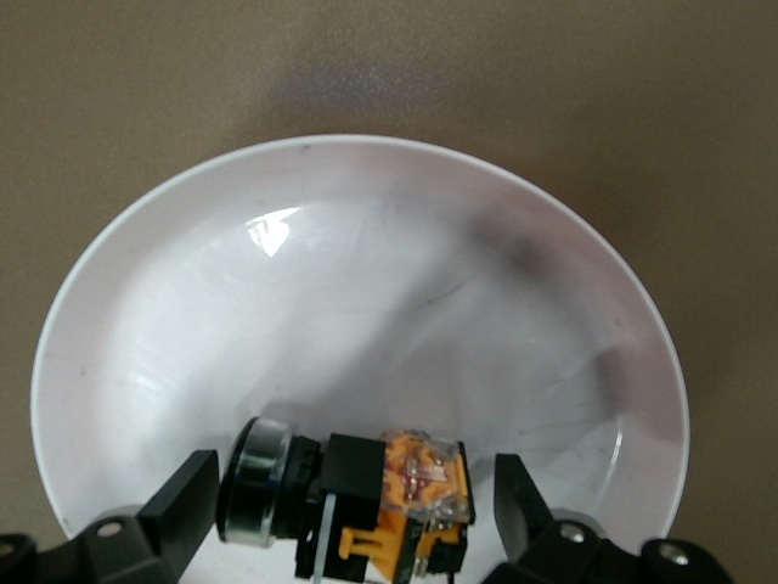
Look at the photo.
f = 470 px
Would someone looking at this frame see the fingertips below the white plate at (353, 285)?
yes
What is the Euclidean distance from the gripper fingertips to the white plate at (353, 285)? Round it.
3 inches
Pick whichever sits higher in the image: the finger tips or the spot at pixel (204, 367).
the spot at pixel (204, 367)
